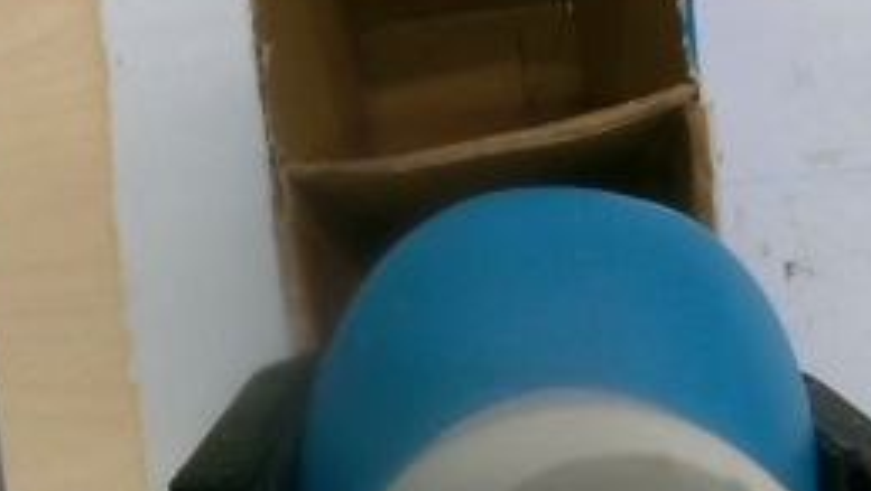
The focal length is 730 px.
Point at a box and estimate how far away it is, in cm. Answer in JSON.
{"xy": [472, 72], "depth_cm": 31.6}
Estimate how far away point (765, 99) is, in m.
0.318
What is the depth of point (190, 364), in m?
0.334
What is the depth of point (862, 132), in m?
0.316
